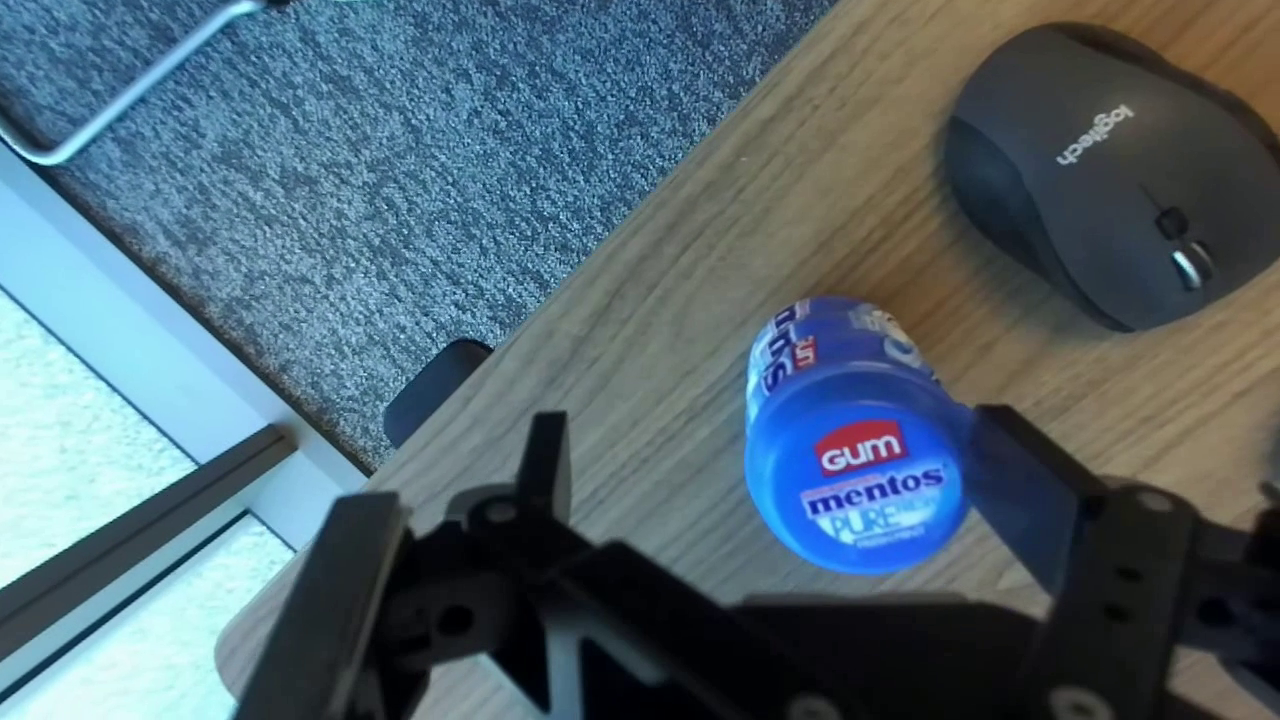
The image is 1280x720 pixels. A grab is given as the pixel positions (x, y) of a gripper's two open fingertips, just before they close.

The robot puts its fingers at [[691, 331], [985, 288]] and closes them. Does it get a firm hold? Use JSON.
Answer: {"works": false, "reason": "slips"}

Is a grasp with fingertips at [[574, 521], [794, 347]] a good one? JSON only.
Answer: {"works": false, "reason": "finger_hits_object"}

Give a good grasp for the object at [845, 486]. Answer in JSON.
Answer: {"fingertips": [[711, 456], [991, 404]]}

